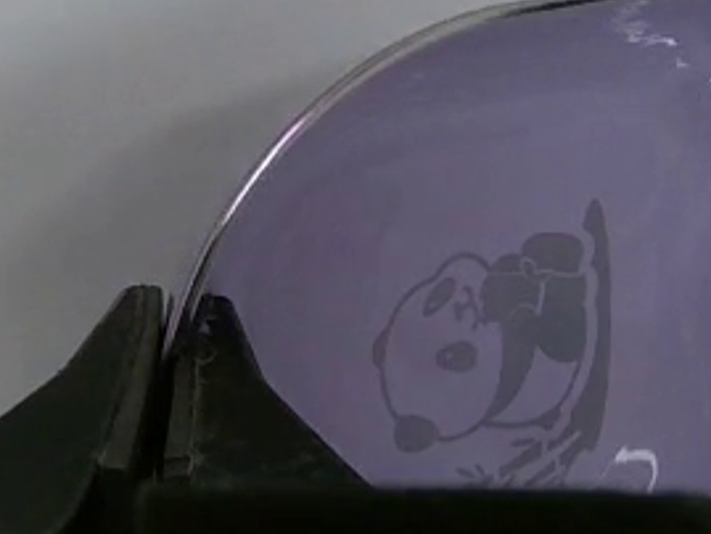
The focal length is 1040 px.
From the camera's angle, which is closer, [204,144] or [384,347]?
[384,347]

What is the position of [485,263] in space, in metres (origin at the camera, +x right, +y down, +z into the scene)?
(0.021, -0.001, 0.175)

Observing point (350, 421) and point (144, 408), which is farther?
point (350, 421)

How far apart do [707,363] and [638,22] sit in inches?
2.67

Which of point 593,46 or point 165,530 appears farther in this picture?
point 593,46

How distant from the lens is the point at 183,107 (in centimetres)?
23.1

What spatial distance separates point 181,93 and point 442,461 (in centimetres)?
10.0

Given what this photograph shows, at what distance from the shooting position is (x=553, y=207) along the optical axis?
0.578 ft

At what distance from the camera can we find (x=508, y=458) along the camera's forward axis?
192mm

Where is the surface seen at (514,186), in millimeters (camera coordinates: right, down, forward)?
(25, -13, 171)

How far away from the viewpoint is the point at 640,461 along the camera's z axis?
0.20 meters

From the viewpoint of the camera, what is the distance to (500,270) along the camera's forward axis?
0.18 metres

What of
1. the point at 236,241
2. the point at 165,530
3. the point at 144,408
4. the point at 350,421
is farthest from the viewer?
the point at 350,421

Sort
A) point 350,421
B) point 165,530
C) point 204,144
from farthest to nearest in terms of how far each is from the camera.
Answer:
1. point 204,144
2. point 350,421
3. point 165,530

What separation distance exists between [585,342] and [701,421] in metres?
0.03

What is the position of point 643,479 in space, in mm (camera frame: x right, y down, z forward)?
(53, 39, 205)

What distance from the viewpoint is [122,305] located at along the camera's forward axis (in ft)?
0.44

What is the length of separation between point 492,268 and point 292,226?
0.04m

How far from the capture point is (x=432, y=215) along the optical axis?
0.17 meters

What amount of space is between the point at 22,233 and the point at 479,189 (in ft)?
0.37

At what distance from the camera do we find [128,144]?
0.755 ft

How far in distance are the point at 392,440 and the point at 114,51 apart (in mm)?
104

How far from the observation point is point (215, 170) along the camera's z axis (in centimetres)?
24.0
